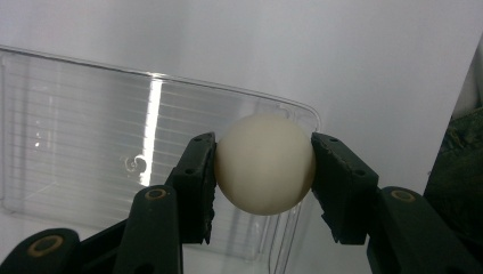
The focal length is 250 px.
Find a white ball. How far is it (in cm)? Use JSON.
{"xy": [263, 156], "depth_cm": 7.8}
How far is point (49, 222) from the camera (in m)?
0.242
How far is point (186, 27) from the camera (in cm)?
20.1
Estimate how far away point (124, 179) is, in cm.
22.8
